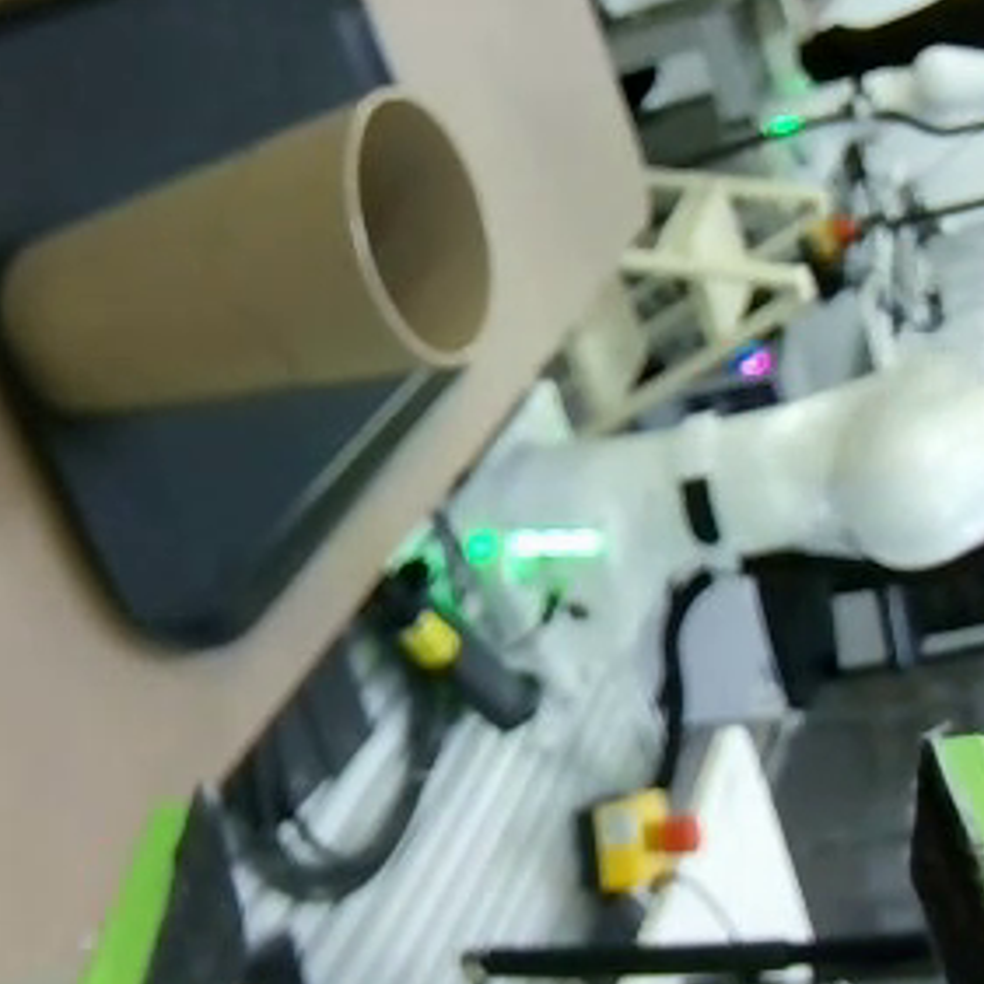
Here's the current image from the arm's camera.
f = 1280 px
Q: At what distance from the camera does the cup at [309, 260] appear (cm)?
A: 35.5 cm
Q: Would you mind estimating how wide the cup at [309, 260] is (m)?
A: 0.073 m
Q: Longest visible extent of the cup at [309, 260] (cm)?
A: 16.9 cm
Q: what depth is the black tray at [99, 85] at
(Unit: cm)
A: 49.4 cm
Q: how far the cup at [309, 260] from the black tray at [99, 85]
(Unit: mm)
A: 191 mm
